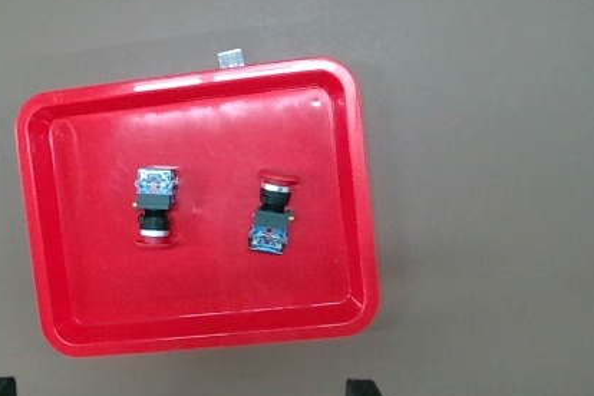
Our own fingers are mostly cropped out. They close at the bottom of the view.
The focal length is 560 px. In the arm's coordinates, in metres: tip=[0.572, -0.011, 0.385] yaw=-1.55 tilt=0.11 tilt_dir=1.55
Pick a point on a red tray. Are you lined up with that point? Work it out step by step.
Red tray: at (116, 296)
Spot straight below the gripper: (251, 209)
Gap right in the picture ≈ -0.143 m
Gap up in the picture ≈ -0.092 m
Picture right, in the arm's axes = (cos(yaw), sin(yaw)) = (cos(-1.55), sin(-1.55)) = (0.021, -1.000)
Picture up, in the arm's axes = (-sin(yaw), cos(yaw)) = (1.000, 0.021)
Move = gap right × picture right + gap up × picture up = -0.143 × (0.021, -1.000) + (-0.092) × (1.000, 0.021) = (-0.095, 0.141) m
Goal = tip + move = (0.572, -0.011) + (-0.095, 0.141) = (0.477, 0.130) m
Length of the move = √((-0.095)² + 0.141²) = 0.170 m
Lined up (within 0.02 m)? 0.170 ≥ 0.02, so no
